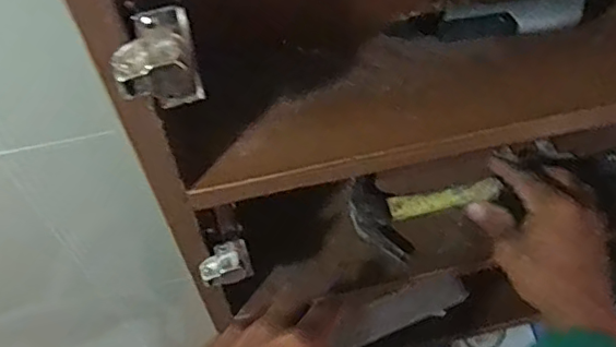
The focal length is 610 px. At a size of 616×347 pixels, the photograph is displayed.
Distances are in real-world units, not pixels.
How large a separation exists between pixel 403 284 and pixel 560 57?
24.5 centimetres

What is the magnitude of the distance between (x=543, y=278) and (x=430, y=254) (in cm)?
13.5

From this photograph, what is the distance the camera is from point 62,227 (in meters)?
1.281

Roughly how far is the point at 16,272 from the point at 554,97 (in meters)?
1.128

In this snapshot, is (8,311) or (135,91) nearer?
(135,91)

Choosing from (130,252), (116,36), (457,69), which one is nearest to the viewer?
(116,36)

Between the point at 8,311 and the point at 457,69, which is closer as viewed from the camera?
the point at 457,69

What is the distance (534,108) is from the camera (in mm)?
423

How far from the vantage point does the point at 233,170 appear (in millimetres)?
399

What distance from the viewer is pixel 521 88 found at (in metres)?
0.430

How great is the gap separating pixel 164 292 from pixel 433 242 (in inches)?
37.28

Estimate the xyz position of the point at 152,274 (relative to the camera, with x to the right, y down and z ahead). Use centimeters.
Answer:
(-35.5, 23.1, 139.6)

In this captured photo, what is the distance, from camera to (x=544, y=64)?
1.430 ft

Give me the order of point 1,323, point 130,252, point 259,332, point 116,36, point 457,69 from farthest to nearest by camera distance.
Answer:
point 130,252 > point 1,323 > point 457,69 > point 259,332 > point 116,36

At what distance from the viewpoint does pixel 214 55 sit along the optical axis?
565mm

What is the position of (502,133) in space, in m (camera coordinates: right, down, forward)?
(0.132, -0.027, 0.415)

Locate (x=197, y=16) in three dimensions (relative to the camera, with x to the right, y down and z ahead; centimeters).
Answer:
(-9.9, -14.0, 54.5)

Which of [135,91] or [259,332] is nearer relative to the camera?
[135,91]

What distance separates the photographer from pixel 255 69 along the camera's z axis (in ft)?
1.876

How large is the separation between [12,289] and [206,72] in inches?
34.59

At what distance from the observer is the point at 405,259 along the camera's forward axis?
0.583 metres

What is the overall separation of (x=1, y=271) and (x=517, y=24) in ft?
3.652

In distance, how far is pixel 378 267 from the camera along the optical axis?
22.85 inches
